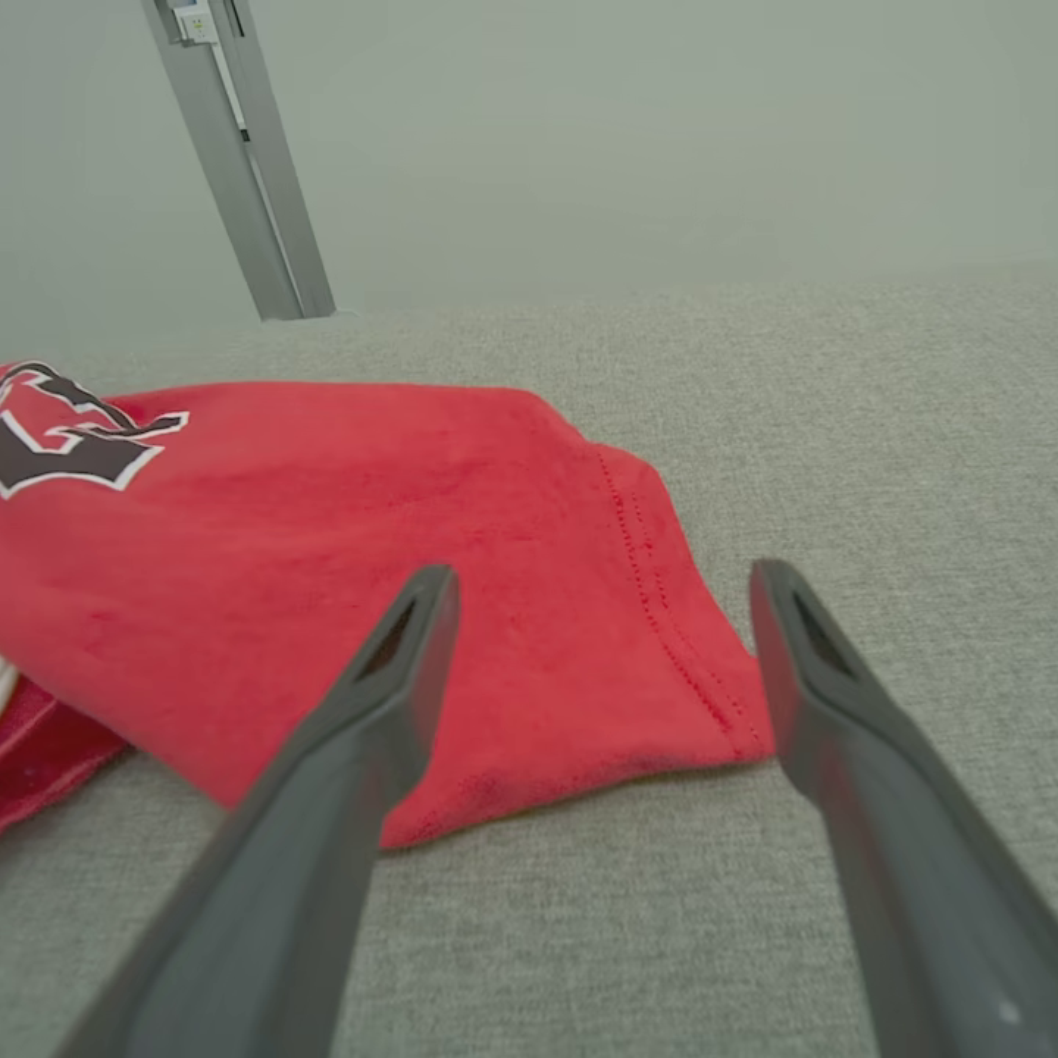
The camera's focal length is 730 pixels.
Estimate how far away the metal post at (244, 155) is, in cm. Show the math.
True size ≈ 7.5 cm
Endpoints: (204, 167), (287, 143)
Apparent size = √((287 - 204)² + (167 - 143)²) = 86 px
Distance from the camera = focal length × true size / apparent size = 730 × 7.5 / 86 = 63.7 cm
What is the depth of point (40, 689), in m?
0.16
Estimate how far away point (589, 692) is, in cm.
16.3
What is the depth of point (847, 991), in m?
0.13
